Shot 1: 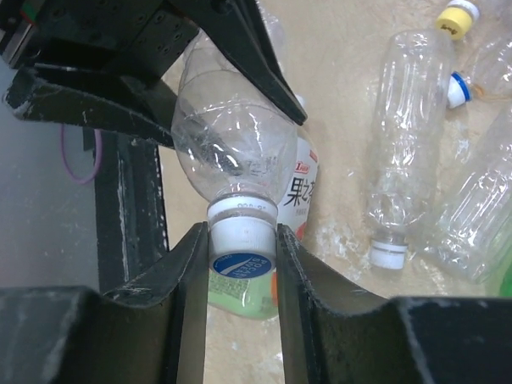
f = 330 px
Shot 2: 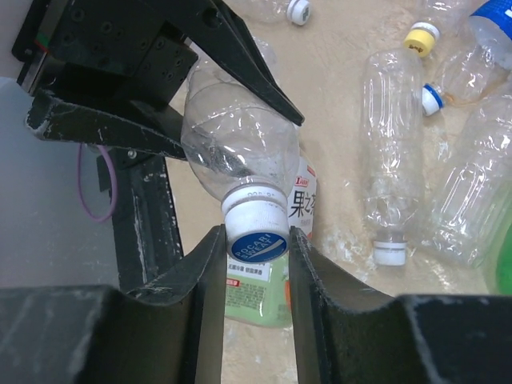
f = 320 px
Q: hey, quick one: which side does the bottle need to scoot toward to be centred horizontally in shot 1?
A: Left.
